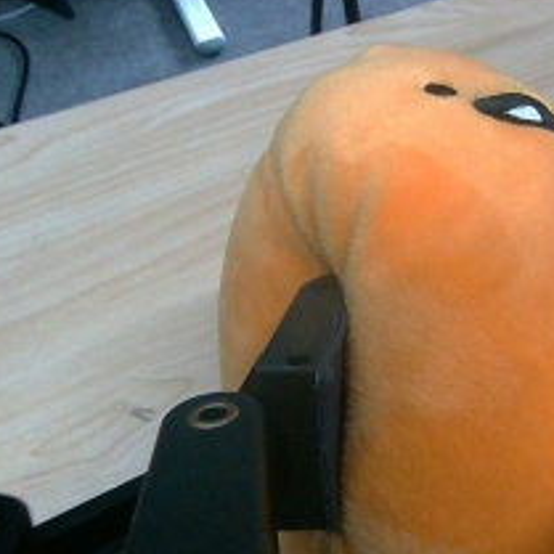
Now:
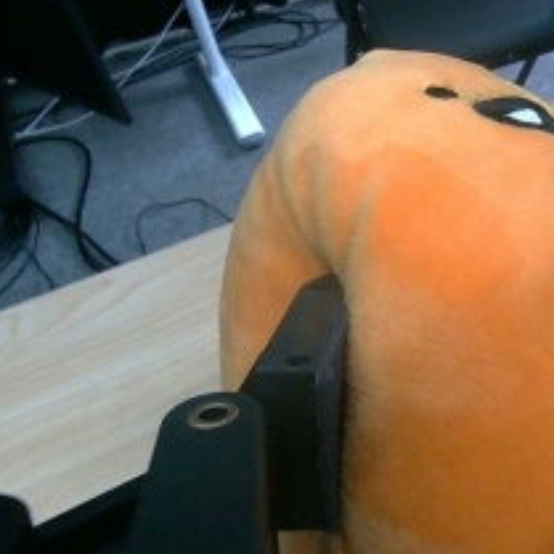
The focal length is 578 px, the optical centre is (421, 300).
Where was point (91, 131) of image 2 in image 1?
[29, 27]
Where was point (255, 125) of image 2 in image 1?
[214, 30]
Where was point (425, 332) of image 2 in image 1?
moved
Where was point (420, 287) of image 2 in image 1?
moved
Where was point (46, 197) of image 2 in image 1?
out of view
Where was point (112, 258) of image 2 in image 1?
hidden
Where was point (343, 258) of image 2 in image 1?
moved
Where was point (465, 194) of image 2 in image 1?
moved
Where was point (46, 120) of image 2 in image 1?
out of view
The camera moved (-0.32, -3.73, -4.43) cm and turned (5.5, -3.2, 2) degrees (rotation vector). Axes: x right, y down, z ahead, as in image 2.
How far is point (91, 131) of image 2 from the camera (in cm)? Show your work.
In image 1: (29, 27)
Lens distortion: small
With the camera's turn undone = (29, 27) rotated by (-5.5, 3.2, -2) degrees = (80, 112)
Parallax in y = 112 - 131 = -19 px
Pixels from centre = 112 - 300 = -188 px
Depth = (focal length · move down - pixels from centre · move ahead) / parallax = (578 · (-3.73) - (-188) · (-4.43)) / (-19) = (-2155.94 - 832.84) / (-19) = -2988.78 / (-19) = 157.3 cm
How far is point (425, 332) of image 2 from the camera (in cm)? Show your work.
In image 1: it moved, so can't triangulate
Estimated depth ≈ 8.3 cm
